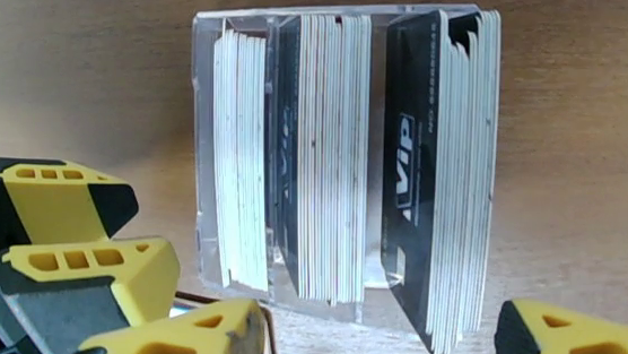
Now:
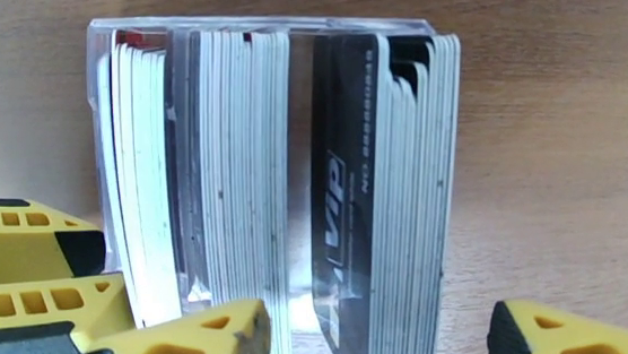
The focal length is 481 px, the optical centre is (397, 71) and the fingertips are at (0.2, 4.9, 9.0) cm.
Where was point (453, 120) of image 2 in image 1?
[497, 73]
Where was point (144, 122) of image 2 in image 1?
[246, 92]
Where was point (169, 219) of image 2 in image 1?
[264, 175]
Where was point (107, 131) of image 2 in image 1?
[211, 104]
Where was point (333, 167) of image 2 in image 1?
[404, 125]
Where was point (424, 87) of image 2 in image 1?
[474, 49]
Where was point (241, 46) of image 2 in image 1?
[333, 25]
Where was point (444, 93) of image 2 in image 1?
[490, 52]
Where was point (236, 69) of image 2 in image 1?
[330, 41]
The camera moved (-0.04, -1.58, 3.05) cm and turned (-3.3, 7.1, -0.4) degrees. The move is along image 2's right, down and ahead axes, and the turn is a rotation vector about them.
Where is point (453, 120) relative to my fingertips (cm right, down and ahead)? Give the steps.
Match in image 1: (497, 73)
Lens distortion: small
Corrected for the turn = (497, 73) rotated by (3.3, -7.1, 0.4) degrees = (436, 46)
Shift in y = 46 − 120 = -74 px
Pixels from centre = 46 − 71 = -25 px
Depth = (focal length × move down − pixels from centre × move ahead) / shift = (481 × (-1.58) − (-25) × 3.05) / (-74) = (-759.98 − (-76.25)) / (-74) = -683.73 / (-74) = 9.2 cm
Right of the camera = (x − centre x) × depth / focal length = (453 − 397) × 9.2 / 481 = 1.1 cm
Down from the camera = (y − centre y) × depth / focal length = (120 − 71) × 9.2 / 481 = 0.9 cm
From the fingertips = (right, down, depth) − fingertips = (1.1, 0.9, 9.2) − (0.2, 4.9, 9.0) = (0.9, -4.0, 0.2) cm
Would closing now pinch that exact spot? no
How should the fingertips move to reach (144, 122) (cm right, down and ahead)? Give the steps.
Match in image 1: (246, 92)
Lens distortion: too large to triangulate
Estimated depth ≈ 11.3 cm
Right of the camera ≈ -6.7 cm
Down from the camera ≈ 1.4 cm
From the fingertips = (right, down, depth) − fingertips = (-6.7, 1.4, 11.3) − (0.2, 4.9, 9.0) = (-6.9, -3.5, 2.3) cm
Would closing now pinch that exact spot? no
